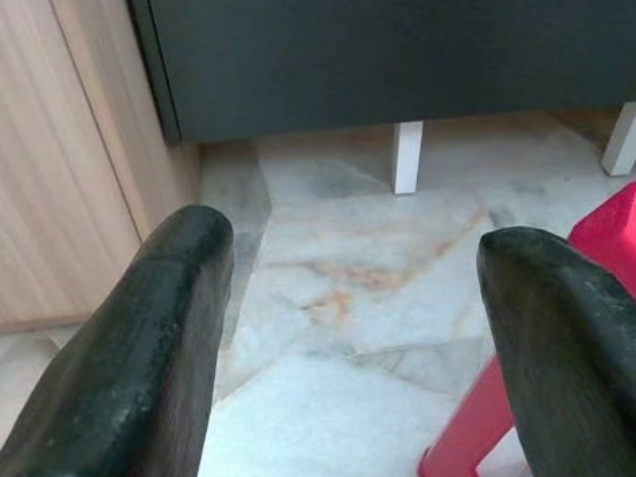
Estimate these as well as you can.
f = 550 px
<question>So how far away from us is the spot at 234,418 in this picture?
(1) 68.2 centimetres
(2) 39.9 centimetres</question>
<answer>1</answer>
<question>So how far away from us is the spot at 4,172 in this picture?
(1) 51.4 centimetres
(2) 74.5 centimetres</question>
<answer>1</answer>
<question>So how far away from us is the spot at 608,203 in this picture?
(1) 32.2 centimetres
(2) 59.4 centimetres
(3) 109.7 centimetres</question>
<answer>1</answer>
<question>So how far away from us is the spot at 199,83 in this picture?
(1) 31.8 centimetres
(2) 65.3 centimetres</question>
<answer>2</answer>
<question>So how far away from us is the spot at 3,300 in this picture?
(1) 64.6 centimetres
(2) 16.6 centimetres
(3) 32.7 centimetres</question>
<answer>1</answer>
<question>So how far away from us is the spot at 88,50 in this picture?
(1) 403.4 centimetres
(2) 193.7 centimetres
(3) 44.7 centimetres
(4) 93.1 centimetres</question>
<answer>3</answer>
